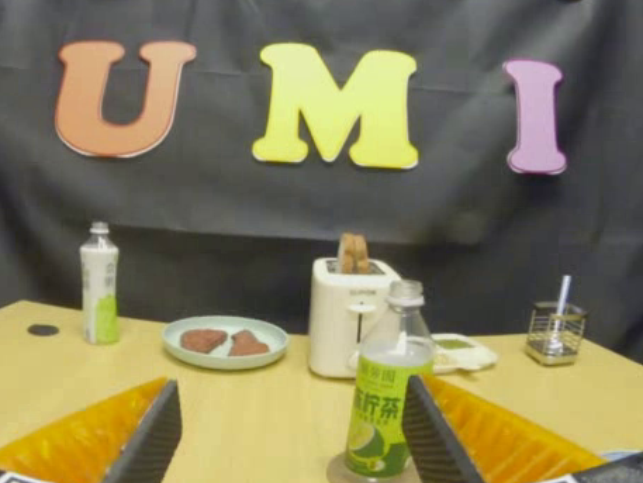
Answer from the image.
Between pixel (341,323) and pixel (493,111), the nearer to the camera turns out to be pixel (341,323).
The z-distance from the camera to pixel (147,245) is 84.4 cm.
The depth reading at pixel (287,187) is 86.8 cm.
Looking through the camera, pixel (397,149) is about 88.7 cm away.
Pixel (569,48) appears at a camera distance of 88.2 cm.
